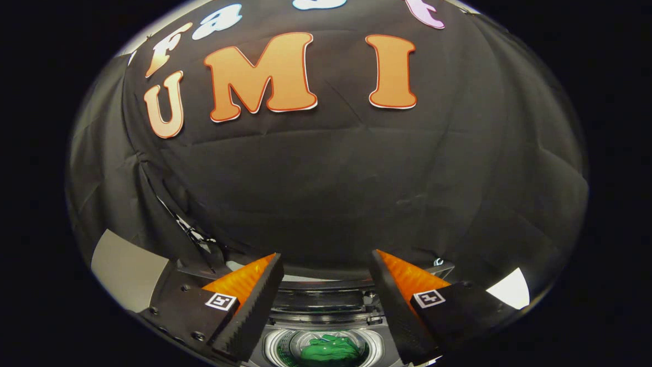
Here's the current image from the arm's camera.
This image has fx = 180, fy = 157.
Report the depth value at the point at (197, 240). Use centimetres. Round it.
84

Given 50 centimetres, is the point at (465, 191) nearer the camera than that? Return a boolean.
false

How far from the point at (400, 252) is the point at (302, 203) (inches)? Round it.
27

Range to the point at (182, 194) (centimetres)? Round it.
74

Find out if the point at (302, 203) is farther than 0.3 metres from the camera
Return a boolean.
true

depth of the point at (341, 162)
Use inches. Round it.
24

